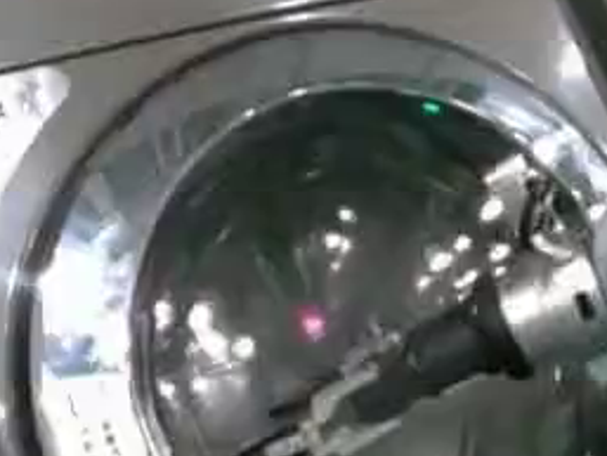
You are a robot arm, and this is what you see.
Q: Depth reading at the door at x=348, y=298? Measure in cm. A rough figure will do. Format: JSON
A: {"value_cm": 71}
Q: Give the depth of the point at x=525, y=367 relative to the camera. Measure in cm. A rough figure will do. Format: JSON
A: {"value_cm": 44}
Q: Is the point at x=532, y=38 in front of the point at x=119, y=327, as seen from the camera? Format: JSON
A: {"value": false}
